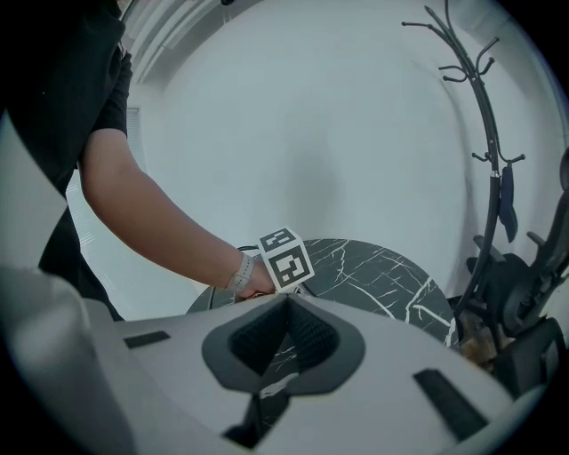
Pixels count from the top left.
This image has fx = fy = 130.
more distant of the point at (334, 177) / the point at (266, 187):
point at (266, 187)
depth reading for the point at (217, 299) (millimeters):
430
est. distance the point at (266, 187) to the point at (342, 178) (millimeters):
402
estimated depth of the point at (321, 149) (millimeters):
586
